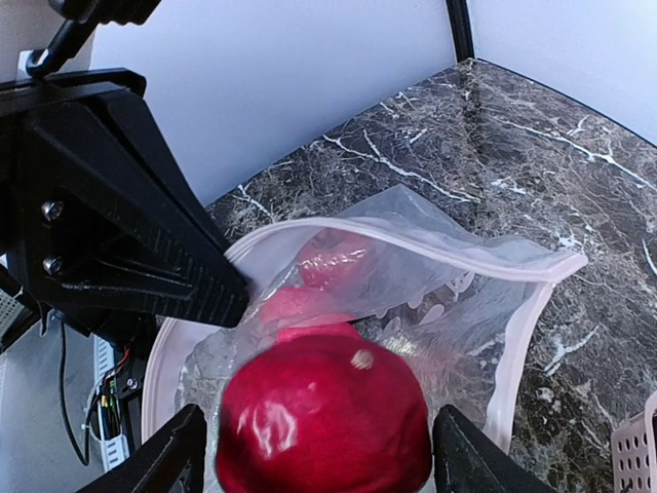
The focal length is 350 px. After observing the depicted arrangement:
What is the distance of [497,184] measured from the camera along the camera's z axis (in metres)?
0.379

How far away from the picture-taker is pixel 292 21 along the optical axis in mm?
461

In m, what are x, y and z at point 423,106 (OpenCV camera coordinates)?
(0.169, -0.228, 0.522)

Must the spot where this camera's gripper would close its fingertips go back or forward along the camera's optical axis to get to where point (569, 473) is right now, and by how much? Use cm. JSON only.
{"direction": "forward", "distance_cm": 9.2}

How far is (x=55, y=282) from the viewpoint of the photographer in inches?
3.56

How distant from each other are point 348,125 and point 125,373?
500mm

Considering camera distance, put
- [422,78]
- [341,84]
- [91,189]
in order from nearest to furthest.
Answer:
[91,189]
[341,84]
[422,78]

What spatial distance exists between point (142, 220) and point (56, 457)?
522 mm

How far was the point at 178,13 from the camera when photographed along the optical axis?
38.8 centimetres

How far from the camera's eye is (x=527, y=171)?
37.4cm

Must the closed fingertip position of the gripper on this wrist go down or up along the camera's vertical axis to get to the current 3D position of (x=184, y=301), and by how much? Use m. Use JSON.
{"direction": "up", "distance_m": 0.036}

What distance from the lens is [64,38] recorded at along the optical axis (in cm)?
7.0

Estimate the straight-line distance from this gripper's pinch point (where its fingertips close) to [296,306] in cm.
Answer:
3.6

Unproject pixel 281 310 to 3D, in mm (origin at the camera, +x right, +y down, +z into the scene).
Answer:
(-11, 19, 102)

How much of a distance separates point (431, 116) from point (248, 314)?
1.620 ft

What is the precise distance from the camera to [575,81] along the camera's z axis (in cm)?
42.0

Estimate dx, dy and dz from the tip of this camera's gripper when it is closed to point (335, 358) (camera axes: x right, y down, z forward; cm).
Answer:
(0.4, -2.4, -0.8)

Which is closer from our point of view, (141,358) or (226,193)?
(141,358)

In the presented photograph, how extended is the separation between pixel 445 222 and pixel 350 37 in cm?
35.8

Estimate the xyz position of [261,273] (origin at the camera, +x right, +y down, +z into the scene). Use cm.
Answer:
(-1.6, 0.7, 9.7)

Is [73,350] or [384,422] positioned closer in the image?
[384,422]

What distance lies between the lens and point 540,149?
15.17 inches

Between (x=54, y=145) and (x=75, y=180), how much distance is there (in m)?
0.011

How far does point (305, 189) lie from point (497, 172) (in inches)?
10.24

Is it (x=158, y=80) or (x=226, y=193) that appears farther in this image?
(x=226, y=193)

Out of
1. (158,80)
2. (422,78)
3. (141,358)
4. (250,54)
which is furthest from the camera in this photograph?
(422,78)

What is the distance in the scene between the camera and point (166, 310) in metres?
0.098
